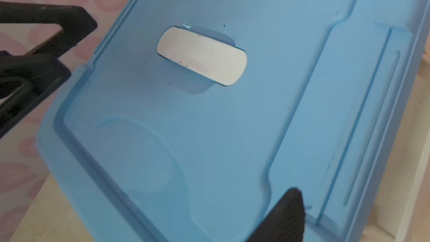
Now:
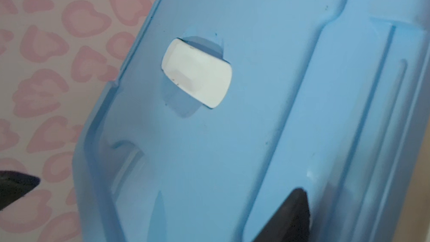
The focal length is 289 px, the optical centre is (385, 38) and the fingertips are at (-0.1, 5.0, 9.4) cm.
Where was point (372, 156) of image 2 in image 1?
[372, 120]
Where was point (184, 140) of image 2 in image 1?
[195, 109]
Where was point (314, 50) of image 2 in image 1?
[325, 42]
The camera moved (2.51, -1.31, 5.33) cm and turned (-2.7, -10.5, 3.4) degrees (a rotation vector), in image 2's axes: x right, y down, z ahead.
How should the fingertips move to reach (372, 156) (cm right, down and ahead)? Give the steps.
In image 1: (372, 120)
Lens distortion: small
Without the rotation = (372, 120) rotated by (2.7, 10.5, -3.4) degrees = (430, 105)
Parallax in x = 430 - 372 = 58 px
Pixels from centre = 430 - 385 = 45 px
Depth = (focal length × move right - pixels from centre × move ahead) / parallax = (289 × 2.51 - 45 × 5.33) / 58 = (725.39 - 239.85) / 58 = 485.54 / 58 = 8.4 cm
Right of the camera ≈ -0.4 cm
Down from the camera ≈ 3.2 cm
Offset = (right, down, depth) - fingertips = (-0.4, 3.2, 8.4) - (-0.1, 5.0, 9.4) = (-0.3, -1.8, -1.0) cm
If I closed now, would that point be between the fingertips? no
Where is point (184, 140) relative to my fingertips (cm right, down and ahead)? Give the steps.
In image 1: (195, 109)
Lens distortion: small
Without the rotation = (195, 109) rotated by (2.7, 10.5, -3.4) degrees = (268, 97)
Parallax in x = 268 - 184 = 84 px
Pixels from centre = 268 - 385 = -117 px
Depth = (focal length × move right - pixels from centre × move ahead) / parallax = (289 × 2.51 - (-117) × 5.33) / 84 = (725.39 - (-623.61)) / 84 = 1349 / 84 = 16.1 cm
Right of the camera ≈ -11.2 cm
Down from the camera ≈ 5.3 cm
Offset = (right, down, depth) - fingertips = (-11.2, 5.3, 16.1) - (-0.1, 5.0, 9.4) = (-11.1, 0.3, 6.7) cm
If I closed now, would that point be between the fingertips? no
